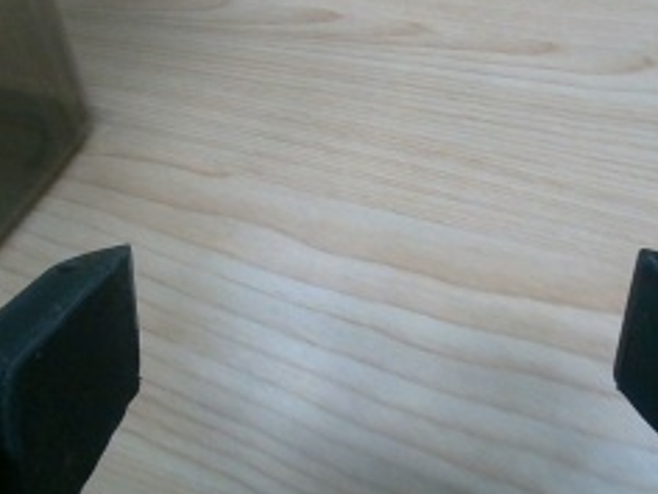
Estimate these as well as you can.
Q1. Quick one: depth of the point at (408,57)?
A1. Approximately 224 mm

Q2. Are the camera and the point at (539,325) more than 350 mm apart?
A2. No

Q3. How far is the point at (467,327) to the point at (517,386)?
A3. Approximately 19 mm

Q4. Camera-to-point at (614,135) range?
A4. Approximately 191 mm

